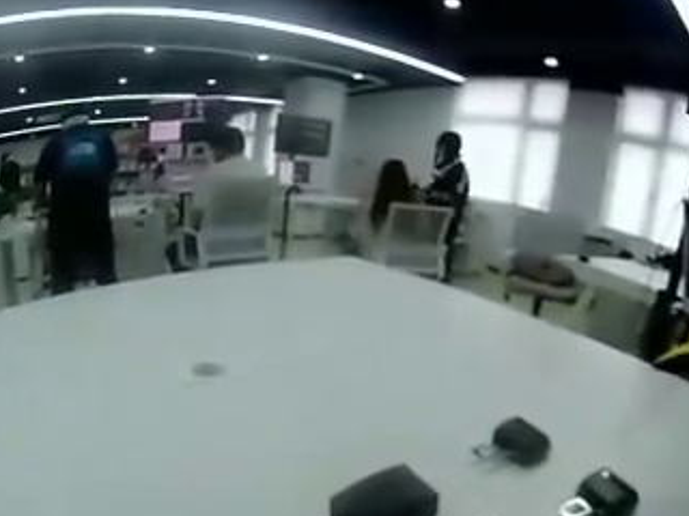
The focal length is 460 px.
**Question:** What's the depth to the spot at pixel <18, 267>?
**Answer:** Estimated at 2.495 meters.

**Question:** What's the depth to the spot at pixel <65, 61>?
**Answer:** Estimated at 4.306 meters.

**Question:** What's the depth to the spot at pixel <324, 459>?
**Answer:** Estimated at 0.394 meters.

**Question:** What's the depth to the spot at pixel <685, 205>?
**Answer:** Estimated at 0.860 meters.

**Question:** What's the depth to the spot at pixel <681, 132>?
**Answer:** Estimated at 3.548 meters.

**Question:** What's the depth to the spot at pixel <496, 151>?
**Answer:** Estimated at 5.141 meters.

